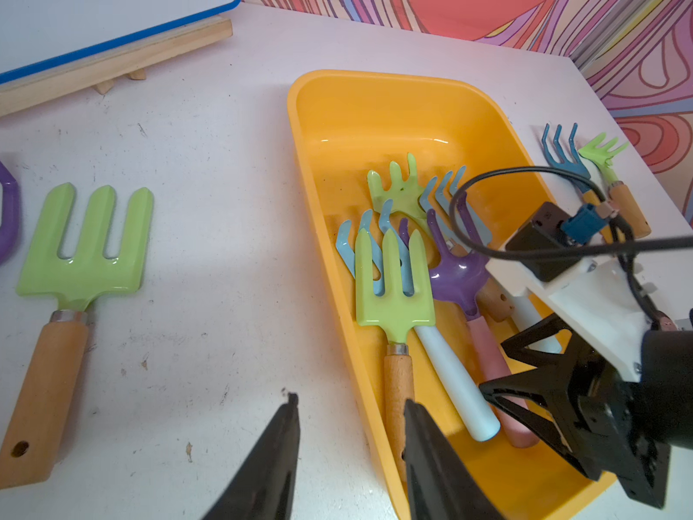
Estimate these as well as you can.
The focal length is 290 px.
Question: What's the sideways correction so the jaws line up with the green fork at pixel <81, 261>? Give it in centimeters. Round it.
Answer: Estimate: 19 centimeters to the left.

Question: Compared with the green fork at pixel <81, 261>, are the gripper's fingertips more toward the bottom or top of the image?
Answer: The gripper's fingertips are nearer the bottom of the image than the green fork at pixel <81, 261>.

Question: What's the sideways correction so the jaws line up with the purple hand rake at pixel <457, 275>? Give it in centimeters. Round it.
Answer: Estimate: 10 centimeters to the right.

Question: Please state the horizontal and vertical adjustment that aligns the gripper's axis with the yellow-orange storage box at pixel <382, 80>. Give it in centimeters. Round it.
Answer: Move 3 centimeters to the right and 10 centimeters up.

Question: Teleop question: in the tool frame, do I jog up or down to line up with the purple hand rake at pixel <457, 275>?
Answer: For pointing at the purple hand rake at pixel <457, 275>, the required vertical shift in the end effector's frame is down.

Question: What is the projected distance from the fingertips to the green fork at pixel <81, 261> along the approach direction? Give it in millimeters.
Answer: Still 123 millimeters.

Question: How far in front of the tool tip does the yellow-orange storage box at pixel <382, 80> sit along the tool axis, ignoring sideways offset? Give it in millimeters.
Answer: 267 millimeters.

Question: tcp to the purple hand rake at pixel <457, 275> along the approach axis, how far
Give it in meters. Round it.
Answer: Roughly 0.18 meters.

